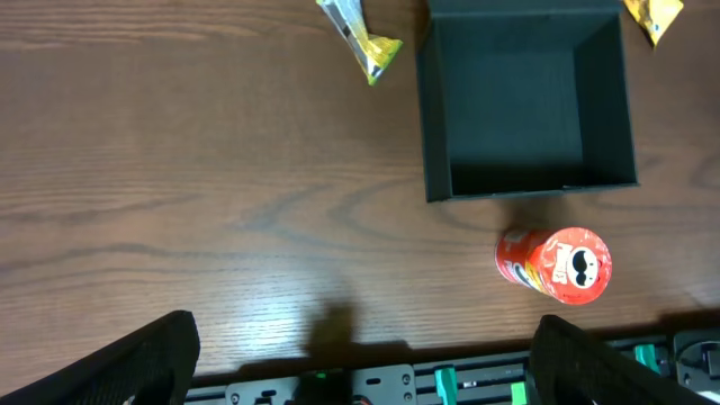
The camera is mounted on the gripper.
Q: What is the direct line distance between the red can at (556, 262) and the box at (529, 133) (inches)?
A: Around 6.8 in, point to point.
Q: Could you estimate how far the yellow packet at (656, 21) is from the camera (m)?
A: About 0.429 m.
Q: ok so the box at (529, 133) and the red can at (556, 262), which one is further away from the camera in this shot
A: The box is deeper.
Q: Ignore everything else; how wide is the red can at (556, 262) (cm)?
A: Looks like 5.9 cm.
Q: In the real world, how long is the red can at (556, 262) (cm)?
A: It's about 11.0 cm long.
